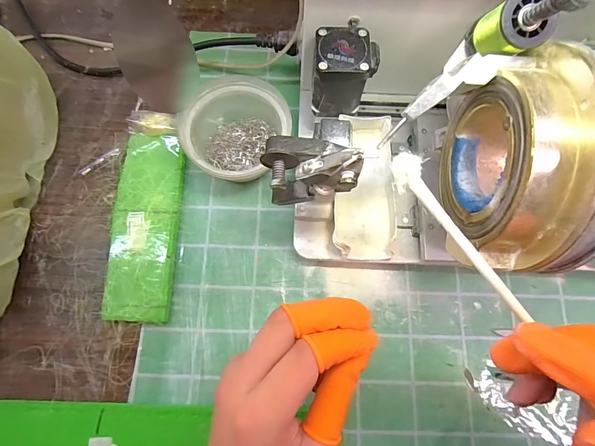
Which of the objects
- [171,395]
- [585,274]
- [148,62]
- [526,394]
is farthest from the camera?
[148,62]

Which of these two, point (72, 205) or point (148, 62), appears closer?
point (72, 205)

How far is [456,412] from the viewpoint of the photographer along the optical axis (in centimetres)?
29.0

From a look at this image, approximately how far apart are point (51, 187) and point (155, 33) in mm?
208

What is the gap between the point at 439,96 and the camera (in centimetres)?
18.0

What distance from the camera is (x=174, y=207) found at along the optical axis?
1.055ft

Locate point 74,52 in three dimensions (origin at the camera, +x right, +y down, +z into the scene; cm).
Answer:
(-24.8, -18.9, 38.2)

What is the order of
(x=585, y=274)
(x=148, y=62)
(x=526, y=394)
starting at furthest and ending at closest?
(x=148, y=62) > (x=585, y=274) > (x=526, y=394)

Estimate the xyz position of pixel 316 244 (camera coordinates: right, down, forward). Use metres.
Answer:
(0.017, 0.019, 0.307)

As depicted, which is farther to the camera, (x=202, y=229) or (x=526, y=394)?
(x=202, y=229)

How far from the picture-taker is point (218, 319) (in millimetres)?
304

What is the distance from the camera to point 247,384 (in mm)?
186

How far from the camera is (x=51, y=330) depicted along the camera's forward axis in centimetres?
29.6

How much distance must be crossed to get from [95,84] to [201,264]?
236mm

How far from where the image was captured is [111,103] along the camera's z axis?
364mm

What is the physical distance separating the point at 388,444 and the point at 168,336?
8.10 inches

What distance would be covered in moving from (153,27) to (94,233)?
9.79 inches

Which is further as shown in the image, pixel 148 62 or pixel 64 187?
pixel 148 62

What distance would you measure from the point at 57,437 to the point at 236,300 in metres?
0.17

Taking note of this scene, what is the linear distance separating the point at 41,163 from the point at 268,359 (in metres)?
0.30

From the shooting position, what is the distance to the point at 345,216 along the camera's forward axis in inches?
12.22

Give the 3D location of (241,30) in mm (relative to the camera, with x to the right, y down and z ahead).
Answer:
(-65, -225, 401)

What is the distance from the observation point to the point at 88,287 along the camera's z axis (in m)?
0.31
